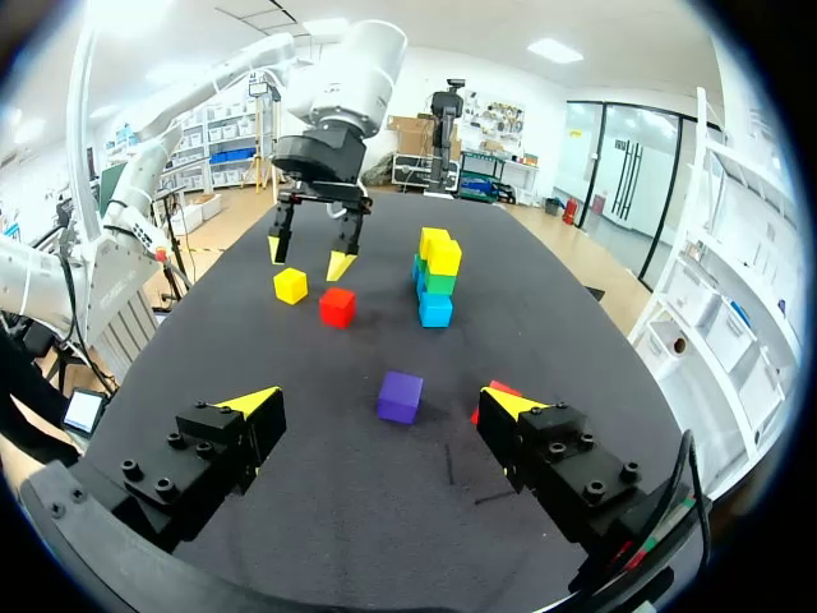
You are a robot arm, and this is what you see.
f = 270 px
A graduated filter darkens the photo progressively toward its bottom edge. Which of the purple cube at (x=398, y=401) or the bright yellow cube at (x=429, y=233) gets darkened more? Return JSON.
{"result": "the purple cube"}
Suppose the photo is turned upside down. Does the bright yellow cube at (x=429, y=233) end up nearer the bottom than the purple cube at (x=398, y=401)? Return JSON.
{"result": "yes"}
